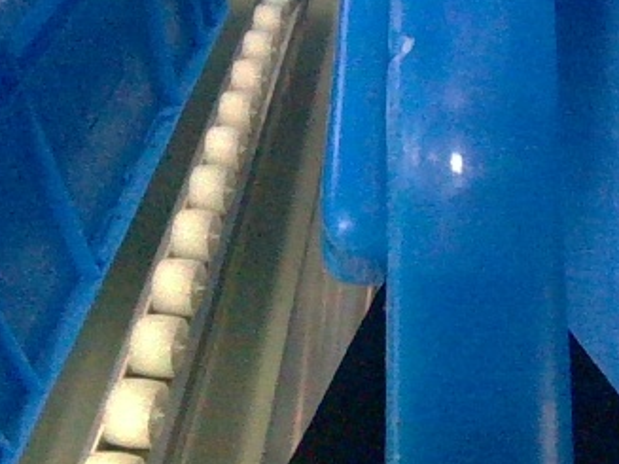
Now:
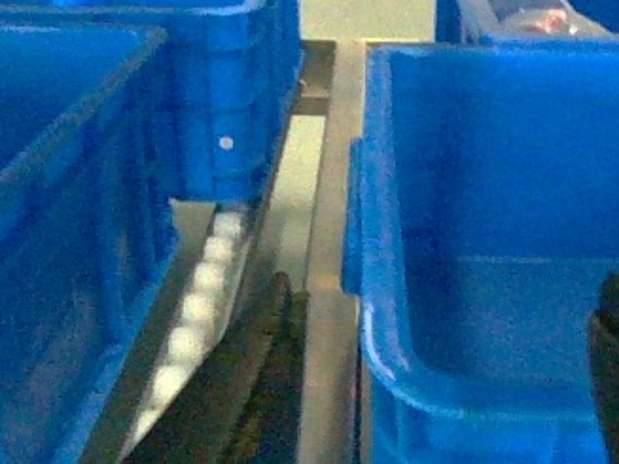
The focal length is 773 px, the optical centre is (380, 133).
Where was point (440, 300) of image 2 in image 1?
hidden
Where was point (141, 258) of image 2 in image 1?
[190, 26]
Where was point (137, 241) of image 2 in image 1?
[185, 11]
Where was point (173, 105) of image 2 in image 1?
out of view
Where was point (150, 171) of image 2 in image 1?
out of view
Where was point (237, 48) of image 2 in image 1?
out of view
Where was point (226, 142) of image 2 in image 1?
out of view
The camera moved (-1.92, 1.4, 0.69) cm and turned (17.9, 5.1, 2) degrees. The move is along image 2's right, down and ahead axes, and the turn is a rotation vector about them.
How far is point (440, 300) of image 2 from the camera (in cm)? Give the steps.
Same point in image 1: hidden, so can't triangulate
Depth: about 51.7 cm
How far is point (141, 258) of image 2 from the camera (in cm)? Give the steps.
Same point in image 1: (190, 26)
Lens distortion: small
With the camera's turn undone = (190, 26) rotated by (-17.9, -5.1, -2) degrees = (114, 278)
Parallax in x = 114 - 141 = -27 px
Pixels from centre = 114 - 380 = -266 px
Depth = (focal length * move right - pixels from centre * move ahead) / parallax = (773 * (-1.92) - (-266) * 0.69) / (-27) = (-1484.16 - (-183.54)) / (-27) = -1300.62 / (-27) = 48.2 cm
